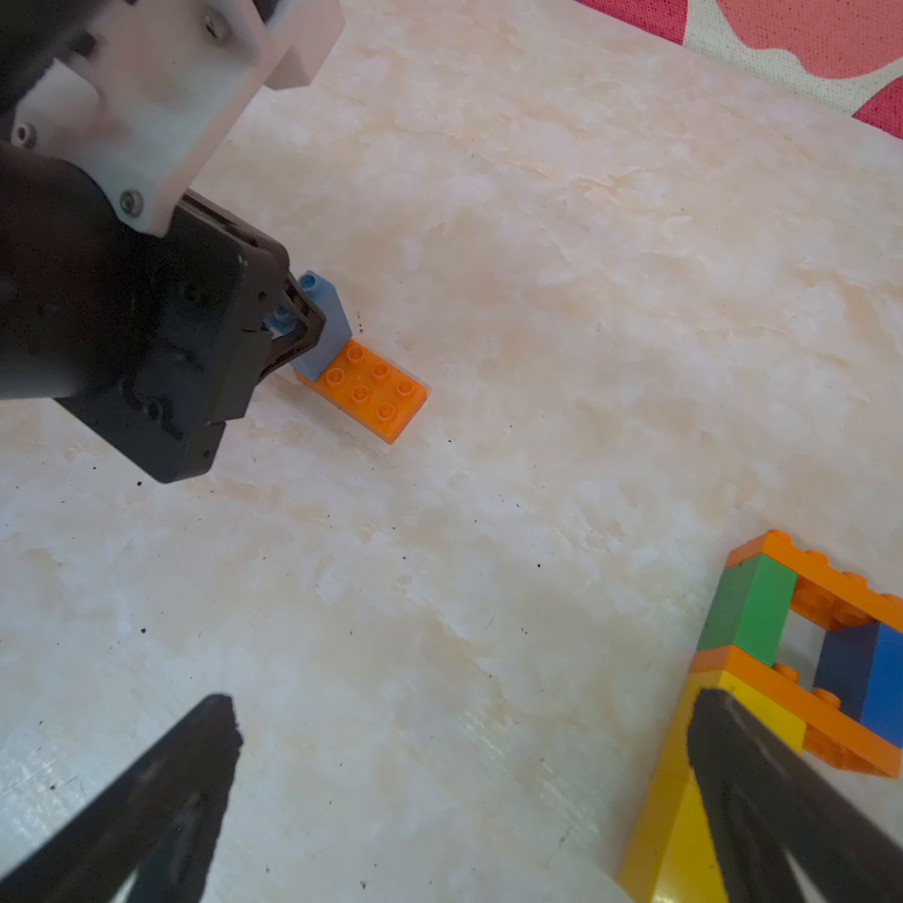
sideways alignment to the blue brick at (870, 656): Right: 15.8 cm
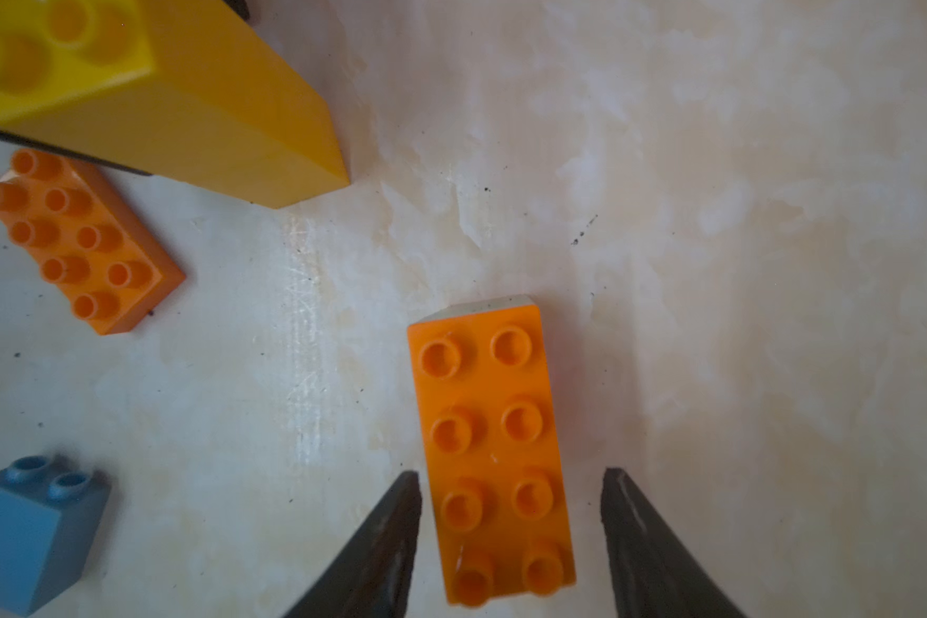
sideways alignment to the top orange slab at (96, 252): Left: 15.0 cm
